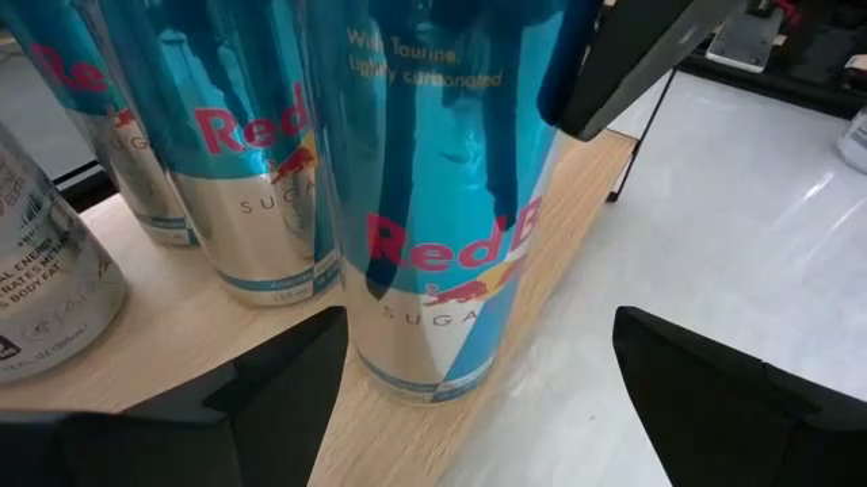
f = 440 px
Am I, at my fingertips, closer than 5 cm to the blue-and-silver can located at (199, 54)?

No.

